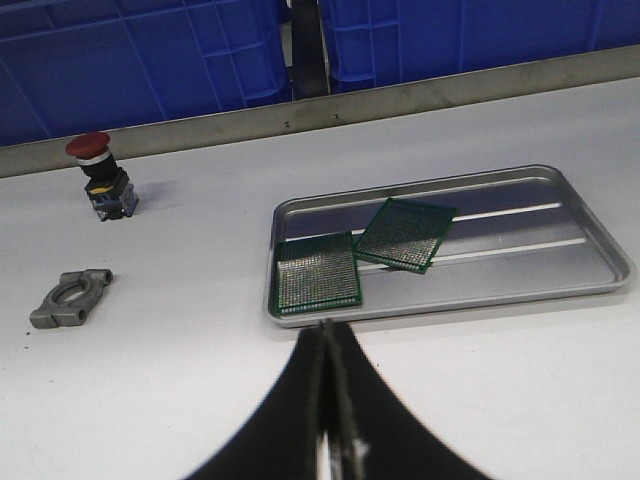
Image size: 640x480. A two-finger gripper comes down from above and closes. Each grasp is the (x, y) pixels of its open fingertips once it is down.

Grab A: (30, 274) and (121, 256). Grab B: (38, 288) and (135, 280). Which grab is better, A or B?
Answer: B

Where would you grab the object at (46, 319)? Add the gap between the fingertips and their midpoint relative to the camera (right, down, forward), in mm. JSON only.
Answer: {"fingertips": [[38, 302], [112, 298]], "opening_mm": 62, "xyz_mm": [-185, 55, 380]}

